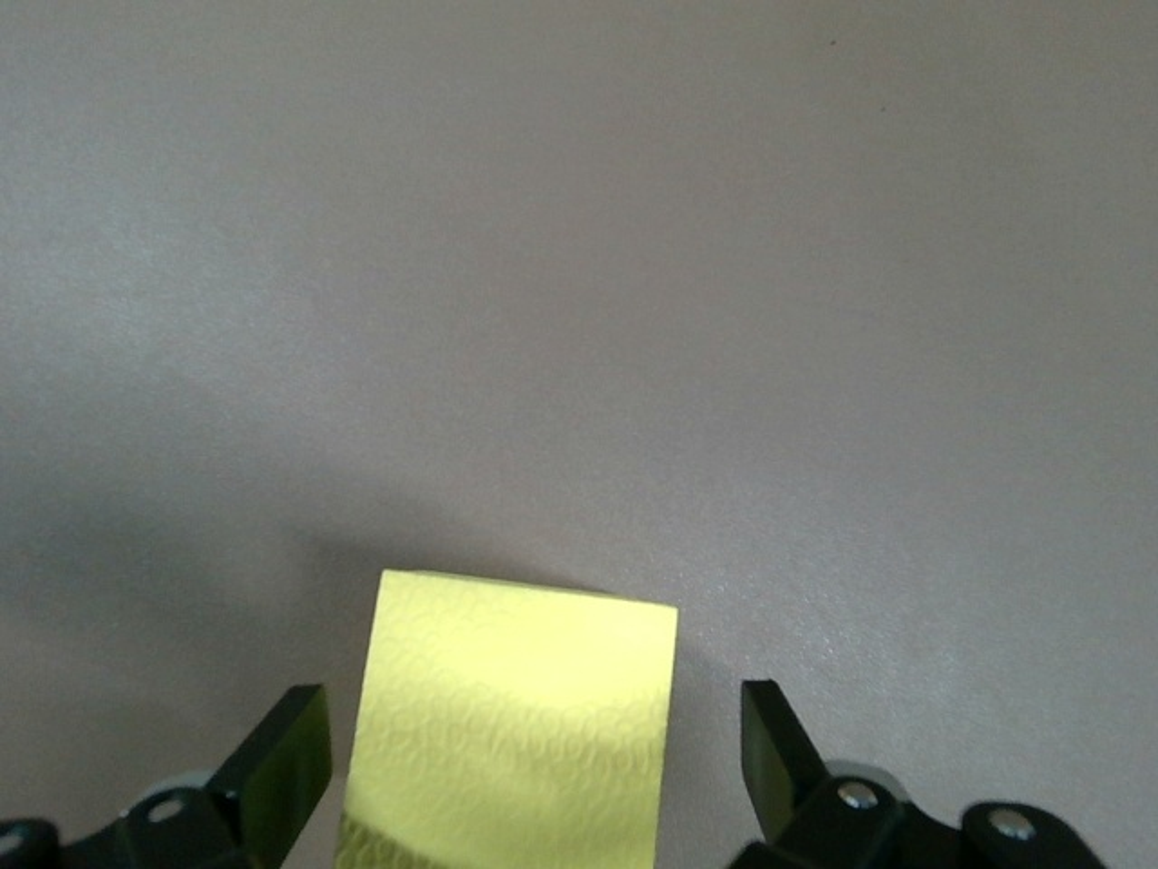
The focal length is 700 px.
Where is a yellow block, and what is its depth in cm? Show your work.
Location: (512, 716)
Endpoints: (359, 718), (663, 748)
Size in the image = √((663 − 359)² + (748 − 718)²) = 305 px
Physical size ≈ 5.8 cm
Distance from the camera = focal length × physical size ÷ size in the image = 700 × 5.8 ÷ 305 = 13.3 cm
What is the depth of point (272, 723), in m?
0.130
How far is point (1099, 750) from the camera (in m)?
0.209
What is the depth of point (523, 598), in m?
0.139
